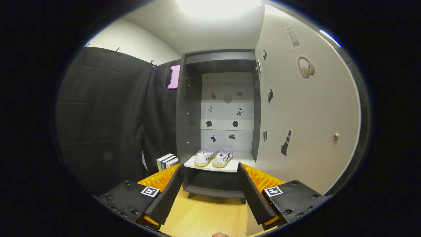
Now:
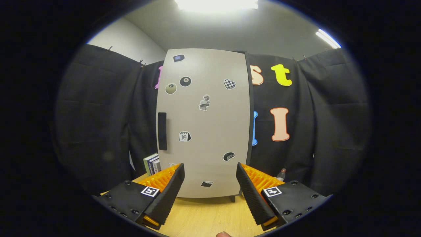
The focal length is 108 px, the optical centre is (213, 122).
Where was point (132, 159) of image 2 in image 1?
[145, 159]
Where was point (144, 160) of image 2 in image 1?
[157, 160]
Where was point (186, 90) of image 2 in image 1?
moved
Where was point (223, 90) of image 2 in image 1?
moved
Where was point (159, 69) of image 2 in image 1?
[171, 69]
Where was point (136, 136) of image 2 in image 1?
[150, 137]
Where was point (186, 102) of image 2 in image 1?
moved
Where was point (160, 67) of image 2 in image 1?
[171, 67]
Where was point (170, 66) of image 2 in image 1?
moved
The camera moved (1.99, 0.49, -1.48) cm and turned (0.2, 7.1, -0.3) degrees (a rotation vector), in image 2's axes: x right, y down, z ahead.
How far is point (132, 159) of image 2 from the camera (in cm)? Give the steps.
In image 1: (145, 159)
Lens distortion: too large to triangulate
Depth by eye ≈ 82.0 cm
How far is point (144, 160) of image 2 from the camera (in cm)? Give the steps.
In image 1: (157, 160)
Lens distortion: too large to triangulate
Depth by eye ≈ 54.3 cm
